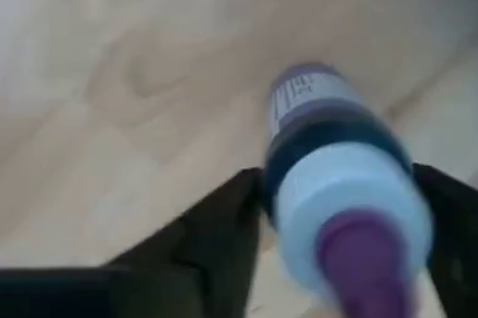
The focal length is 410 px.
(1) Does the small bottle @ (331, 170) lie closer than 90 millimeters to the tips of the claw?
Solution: Yep.
